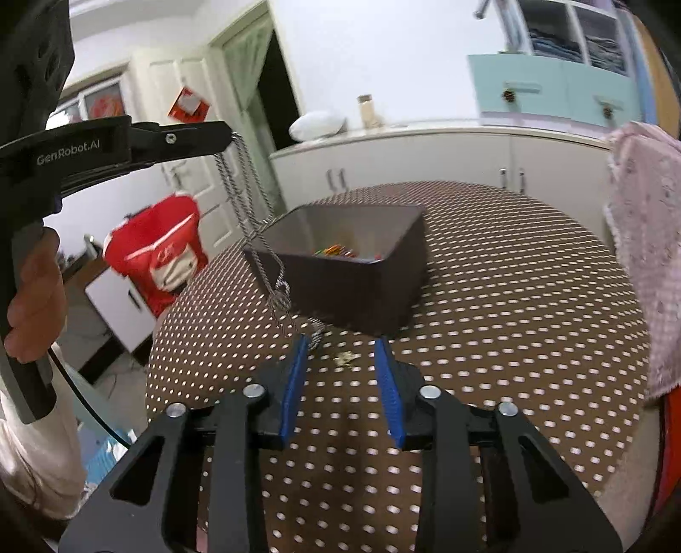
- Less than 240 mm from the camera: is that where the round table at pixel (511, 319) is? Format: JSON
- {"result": true}
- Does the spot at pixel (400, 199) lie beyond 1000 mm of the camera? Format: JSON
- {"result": false}
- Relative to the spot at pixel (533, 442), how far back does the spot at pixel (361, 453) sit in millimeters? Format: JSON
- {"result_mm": 77}
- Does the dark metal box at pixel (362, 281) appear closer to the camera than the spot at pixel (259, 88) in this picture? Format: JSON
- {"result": true}
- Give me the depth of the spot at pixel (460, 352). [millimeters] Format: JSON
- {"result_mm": 161}
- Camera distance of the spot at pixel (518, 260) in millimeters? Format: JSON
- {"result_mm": 218}
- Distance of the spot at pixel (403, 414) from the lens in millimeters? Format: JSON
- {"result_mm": 69}
